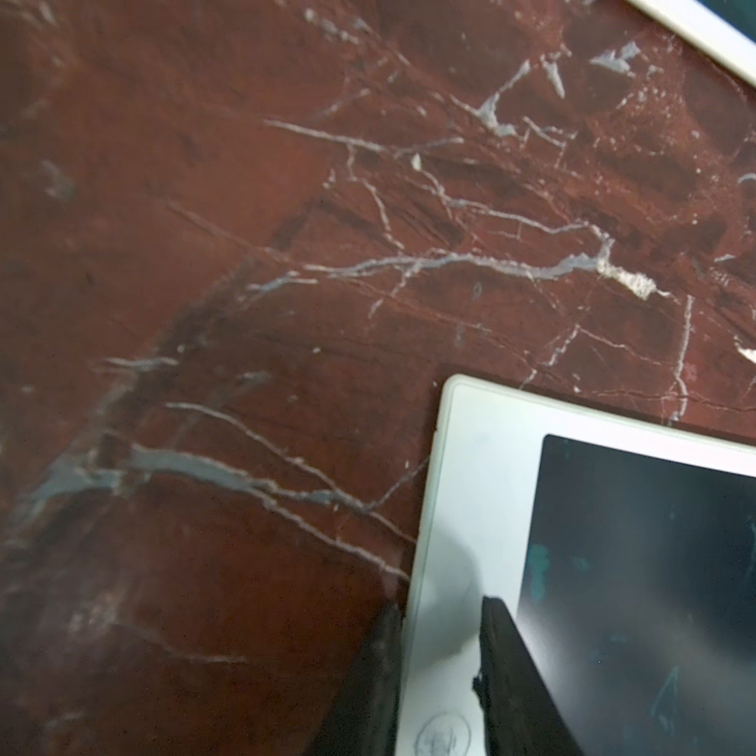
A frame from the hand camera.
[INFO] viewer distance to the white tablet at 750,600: 13 cm
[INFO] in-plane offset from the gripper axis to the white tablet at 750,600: right 9 cm; down 3 cm
